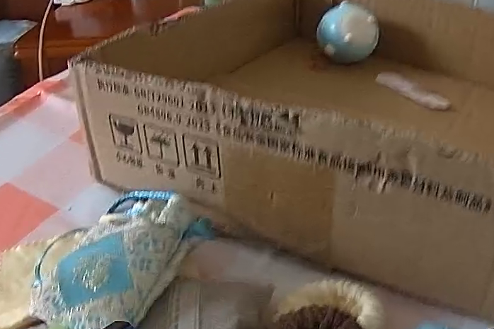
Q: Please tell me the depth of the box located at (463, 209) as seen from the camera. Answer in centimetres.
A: Estimated at 18.9 centimetres.
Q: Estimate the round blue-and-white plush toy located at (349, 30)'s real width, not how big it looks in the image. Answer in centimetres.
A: Just about 4.6 centimetres.
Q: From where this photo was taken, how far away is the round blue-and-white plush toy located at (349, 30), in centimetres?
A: It's roughly 37.6 centimetres from the lens.
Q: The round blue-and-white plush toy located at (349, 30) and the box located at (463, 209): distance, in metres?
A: 0.230 metres or so.
